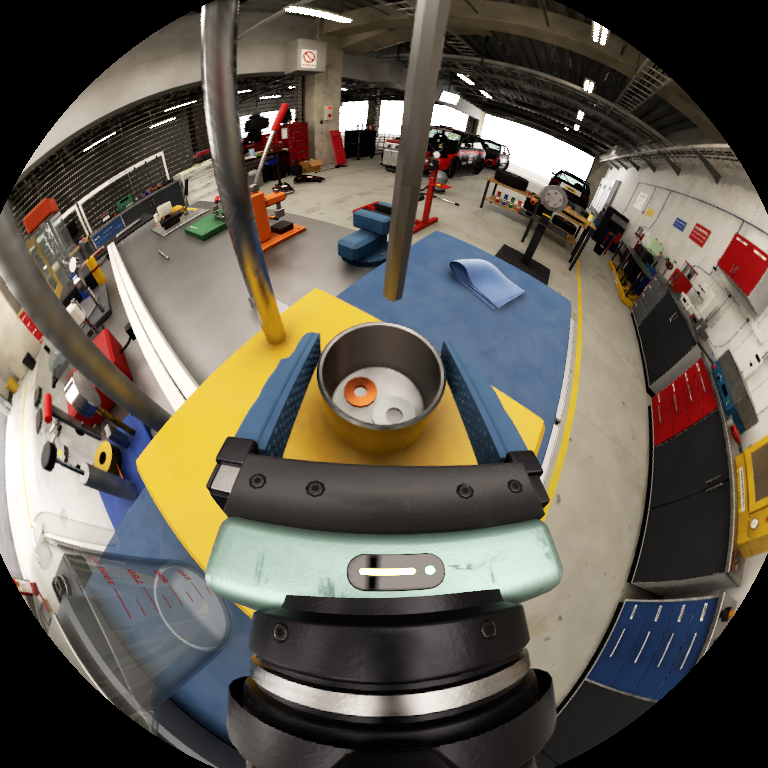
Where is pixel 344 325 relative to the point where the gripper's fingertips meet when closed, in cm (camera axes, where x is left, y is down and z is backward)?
(3.4, -2.8, -5.4)

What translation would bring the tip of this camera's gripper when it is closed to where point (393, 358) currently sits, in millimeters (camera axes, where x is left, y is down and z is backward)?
(-9, 6, -16)

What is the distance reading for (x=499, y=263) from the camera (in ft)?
1.41

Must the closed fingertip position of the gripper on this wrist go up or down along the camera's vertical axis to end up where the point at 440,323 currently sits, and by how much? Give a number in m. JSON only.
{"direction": "up", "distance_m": 0.054}

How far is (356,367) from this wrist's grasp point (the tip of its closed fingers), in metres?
0.03

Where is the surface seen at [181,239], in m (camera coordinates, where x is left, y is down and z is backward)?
(0.928, -0.662, -0.760)

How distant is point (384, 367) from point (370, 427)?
0.270 ft

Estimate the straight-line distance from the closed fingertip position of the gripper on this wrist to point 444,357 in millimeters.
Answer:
42

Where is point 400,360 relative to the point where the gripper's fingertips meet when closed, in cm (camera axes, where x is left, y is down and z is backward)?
(-1.4, 0.8, -1.5)

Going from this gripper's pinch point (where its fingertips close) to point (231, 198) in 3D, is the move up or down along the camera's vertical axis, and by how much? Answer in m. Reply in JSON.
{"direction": "up", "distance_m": 0.075}

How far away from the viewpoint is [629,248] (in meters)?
2.68

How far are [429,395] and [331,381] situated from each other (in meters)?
0.07

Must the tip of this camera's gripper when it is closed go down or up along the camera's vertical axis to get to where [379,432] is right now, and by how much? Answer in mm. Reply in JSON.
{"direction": "down", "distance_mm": 48}

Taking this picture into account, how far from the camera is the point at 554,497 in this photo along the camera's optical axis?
3.806 feet

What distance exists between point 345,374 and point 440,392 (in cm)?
7.9

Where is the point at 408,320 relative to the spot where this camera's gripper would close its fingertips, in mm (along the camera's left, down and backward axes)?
(-33, -56, -147)

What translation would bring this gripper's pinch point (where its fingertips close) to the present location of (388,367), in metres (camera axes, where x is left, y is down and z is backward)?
(-0.005, 0.012, -0.027)

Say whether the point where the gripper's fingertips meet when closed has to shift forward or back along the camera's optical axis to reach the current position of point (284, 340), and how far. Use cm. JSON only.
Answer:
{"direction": "forward", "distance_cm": 4.0}

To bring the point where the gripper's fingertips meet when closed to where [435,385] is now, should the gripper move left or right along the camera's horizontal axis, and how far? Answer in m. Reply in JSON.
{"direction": "right", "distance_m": 0.033}

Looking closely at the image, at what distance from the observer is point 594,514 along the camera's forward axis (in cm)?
108.6
